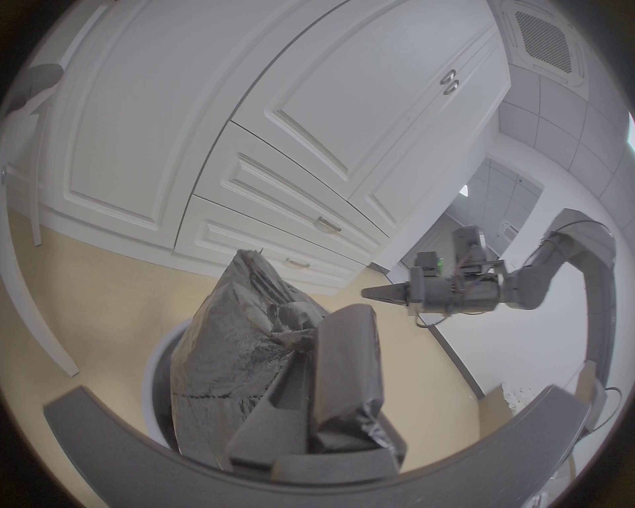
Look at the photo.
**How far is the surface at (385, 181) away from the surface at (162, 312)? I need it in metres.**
0.779 m.

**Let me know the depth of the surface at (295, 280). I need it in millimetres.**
709 mm.

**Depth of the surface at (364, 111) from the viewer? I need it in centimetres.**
35.4 cm.

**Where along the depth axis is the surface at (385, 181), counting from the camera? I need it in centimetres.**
54.7 cm.

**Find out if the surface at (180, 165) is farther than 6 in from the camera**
Yep.

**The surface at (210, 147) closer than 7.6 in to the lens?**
Nope.

